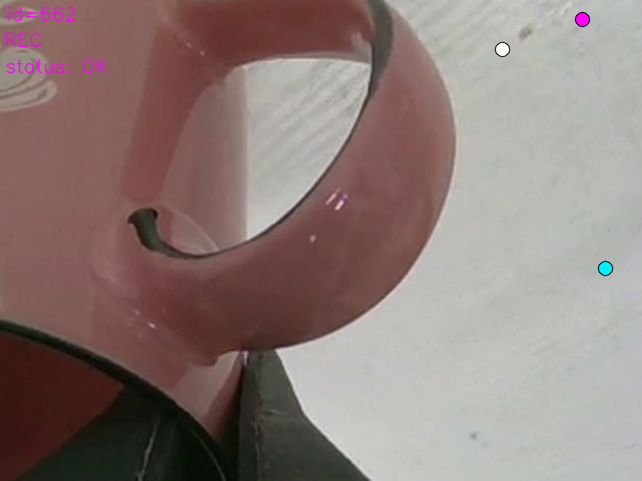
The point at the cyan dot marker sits 0.26 m from the camera.
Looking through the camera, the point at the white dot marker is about 0.22 m away.
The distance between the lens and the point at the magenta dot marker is 0.21 m.
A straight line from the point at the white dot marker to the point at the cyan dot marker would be 0.08 m long.
